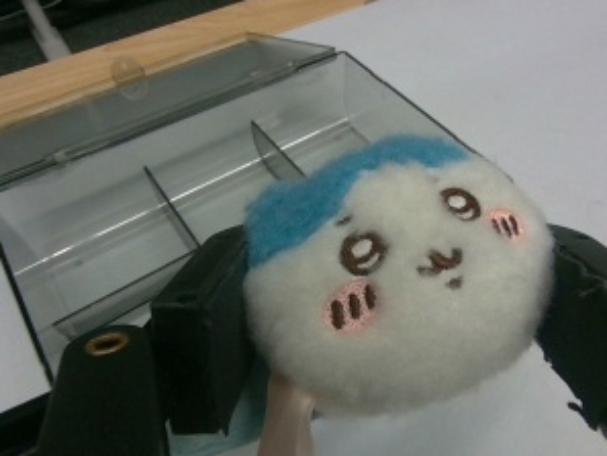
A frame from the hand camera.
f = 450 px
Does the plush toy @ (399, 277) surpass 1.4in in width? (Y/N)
Y.
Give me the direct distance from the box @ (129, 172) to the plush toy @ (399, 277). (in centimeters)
Straight line: 19.0cm.
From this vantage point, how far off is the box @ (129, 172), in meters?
About 0.213m from the camera.
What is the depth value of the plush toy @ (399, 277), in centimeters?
6.6cm, roughly.
